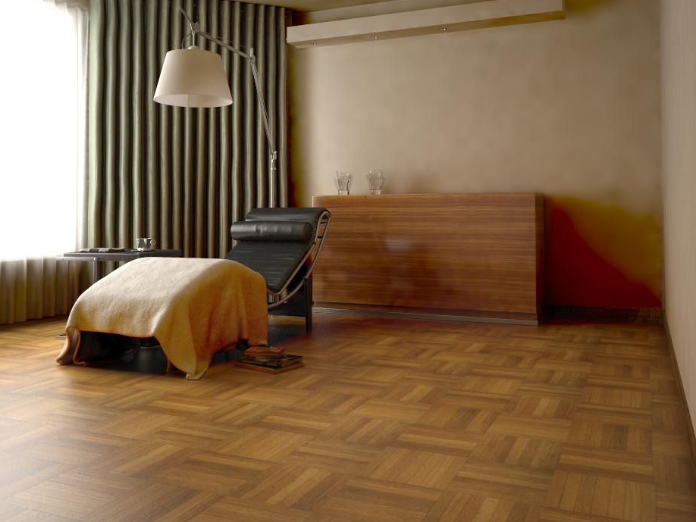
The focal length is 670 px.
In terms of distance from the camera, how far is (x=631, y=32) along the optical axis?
4537mm

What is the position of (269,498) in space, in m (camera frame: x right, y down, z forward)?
(-0.21, 0.62, 1.83)

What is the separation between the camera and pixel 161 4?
504 cm

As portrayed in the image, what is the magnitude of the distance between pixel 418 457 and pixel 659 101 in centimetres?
351

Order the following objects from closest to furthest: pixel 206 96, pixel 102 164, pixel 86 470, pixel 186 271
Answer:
pixel 86 470, pixel 186 271, pixel 206 96, pixel 102 164

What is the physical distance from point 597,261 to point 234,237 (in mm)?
2545

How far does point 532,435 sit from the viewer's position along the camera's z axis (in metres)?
2.31

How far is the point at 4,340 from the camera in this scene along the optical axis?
4.08 meters

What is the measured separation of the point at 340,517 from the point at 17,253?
359 cm

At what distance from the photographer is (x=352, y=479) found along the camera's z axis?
194 cm

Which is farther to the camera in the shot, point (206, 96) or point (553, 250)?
point (553, 250)

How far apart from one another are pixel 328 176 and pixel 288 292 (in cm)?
102

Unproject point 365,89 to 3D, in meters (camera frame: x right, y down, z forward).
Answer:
(0.15, -1.40, 5.37)

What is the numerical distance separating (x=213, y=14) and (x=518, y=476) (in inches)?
173

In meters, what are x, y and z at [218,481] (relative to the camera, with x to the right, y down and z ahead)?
(-0.36, 0.61, 1.94)

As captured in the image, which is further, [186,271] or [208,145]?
[208,145]

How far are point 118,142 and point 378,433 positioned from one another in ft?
11.8

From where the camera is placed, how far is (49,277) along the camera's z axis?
4.75 metres

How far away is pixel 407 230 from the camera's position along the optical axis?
484cm

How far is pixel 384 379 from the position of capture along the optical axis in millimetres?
3079

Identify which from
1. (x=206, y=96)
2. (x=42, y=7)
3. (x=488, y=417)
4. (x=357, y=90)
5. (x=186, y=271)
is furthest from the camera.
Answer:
(x=357, y=90)

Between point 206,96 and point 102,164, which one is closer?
point 206,96

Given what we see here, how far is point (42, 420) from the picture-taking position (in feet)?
8.23
